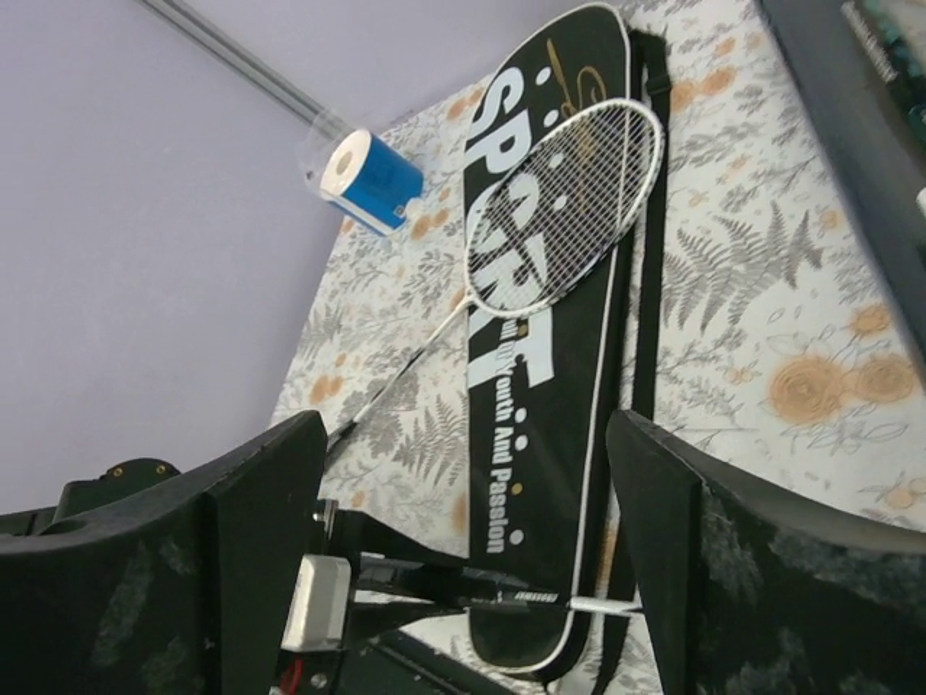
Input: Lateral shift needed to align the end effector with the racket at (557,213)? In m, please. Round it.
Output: Right by 0.09 m
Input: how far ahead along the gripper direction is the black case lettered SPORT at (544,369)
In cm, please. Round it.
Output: Approx. 22 cm
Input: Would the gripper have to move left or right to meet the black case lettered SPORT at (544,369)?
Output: Right
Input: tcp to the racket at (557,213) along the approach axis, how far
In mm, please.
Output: Approx. 381 mm
